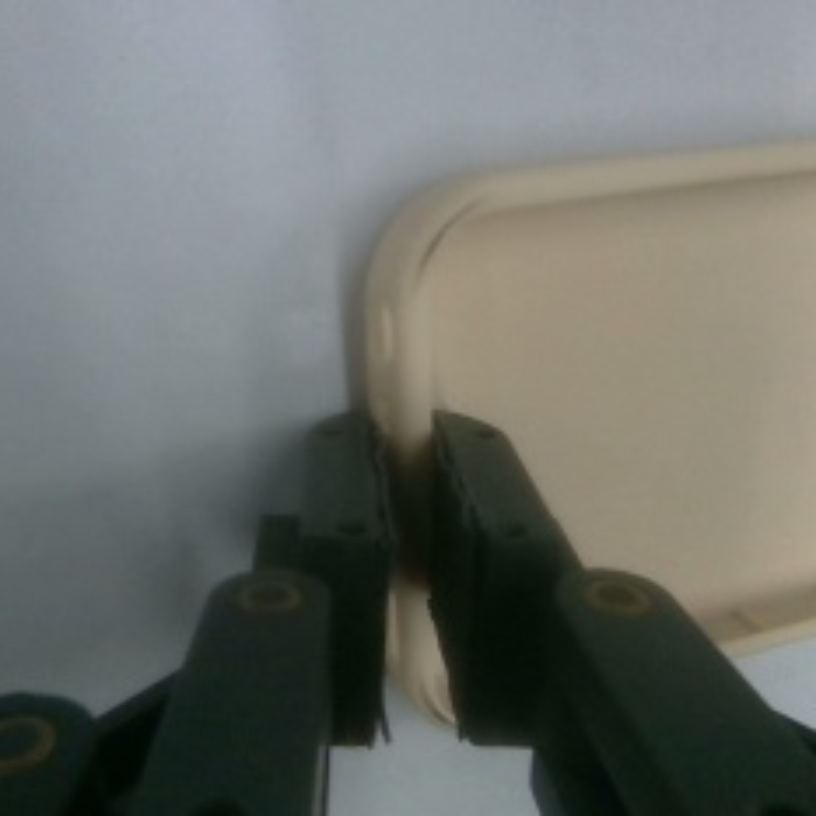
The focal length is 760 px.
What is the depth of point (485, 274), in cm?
8.6
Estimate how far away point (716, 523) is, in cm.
11.4
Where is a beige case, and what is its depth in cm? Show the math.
Location: (747, 330)
Endpoints: (711, 151), (751, 647)
Apparent size = sqrt((751 - 711)^2 + (647 - 151)^2) = 498 px
Actual size: about 7.6 cm
Depth = focal length * actual size / apparent size = 760 * 7.6 / 498 = 11.6 cm
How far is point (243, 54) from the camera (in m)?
0.088
